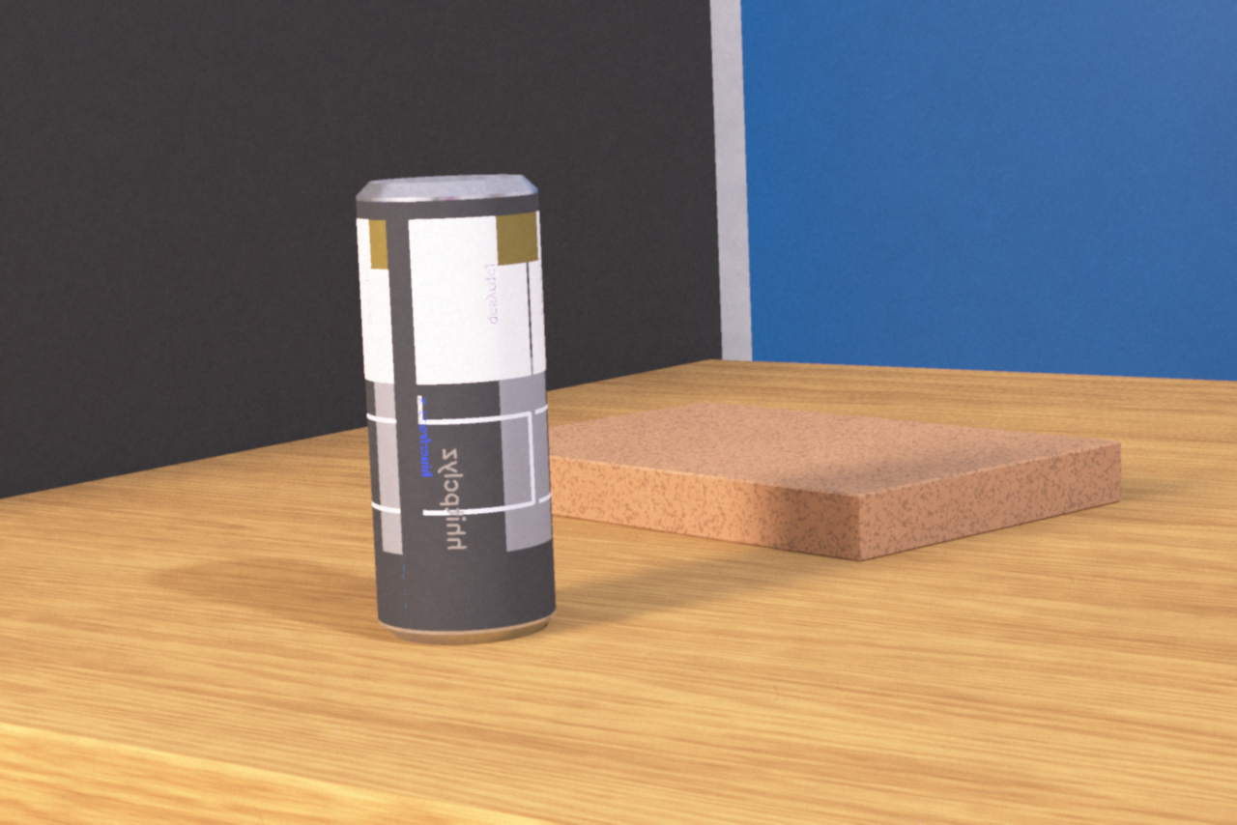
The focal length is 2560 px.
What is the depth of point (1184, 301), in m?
2.172
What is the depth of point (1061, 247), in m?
2.234
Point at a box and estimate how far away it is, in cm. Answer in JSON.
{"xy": [820, 477], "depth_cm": 87.7}
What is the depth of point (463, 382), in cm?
72.9
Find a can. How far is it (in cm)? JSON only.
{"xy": [456, 407], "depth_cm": 73.0}
